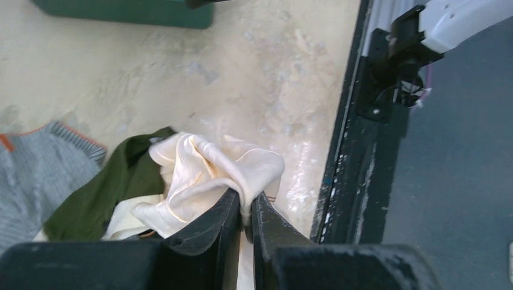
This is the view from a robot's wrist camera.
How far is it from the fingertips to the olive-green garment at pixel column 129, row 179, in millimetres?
262 mm

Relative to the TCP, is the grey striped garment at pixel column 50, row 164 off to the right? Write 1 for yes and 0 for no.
0

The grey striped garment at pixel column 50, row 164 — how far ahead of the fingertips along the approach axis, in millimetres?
151 mm

